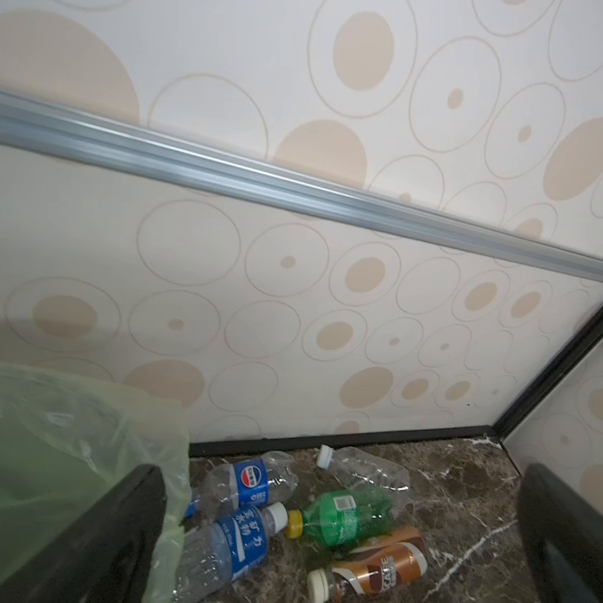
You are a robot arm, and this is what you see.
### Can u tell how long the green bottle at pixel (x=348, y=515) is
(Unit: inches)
6.1 inches.

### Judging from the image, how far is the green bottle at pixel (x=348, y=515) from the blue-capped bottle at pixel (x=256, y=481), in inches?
5.4 inches.

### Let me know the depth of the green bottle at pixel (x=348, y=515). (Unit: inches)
19.7 inches.

